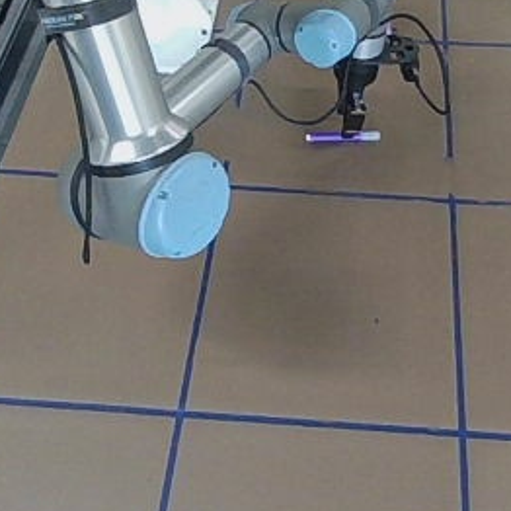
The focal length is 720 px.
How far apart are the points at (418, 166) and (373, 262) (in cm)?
21.7
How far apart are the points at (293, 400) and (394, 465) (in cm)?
16.7
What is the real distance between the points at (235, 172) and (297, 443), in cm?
49.2
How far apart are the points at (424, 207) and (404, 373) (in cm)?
30.6
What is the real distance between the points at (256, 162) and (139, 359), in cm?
41.2
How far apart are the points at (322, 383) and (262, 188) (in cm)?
37.1
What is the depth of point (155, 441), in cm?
100.1
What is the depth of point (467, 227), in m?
1.208
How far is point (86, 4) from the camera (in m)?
0.660
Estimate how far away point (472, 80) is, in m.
1.403
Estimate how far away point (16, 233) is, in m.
1.197
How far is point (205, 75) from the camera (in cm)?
97.8
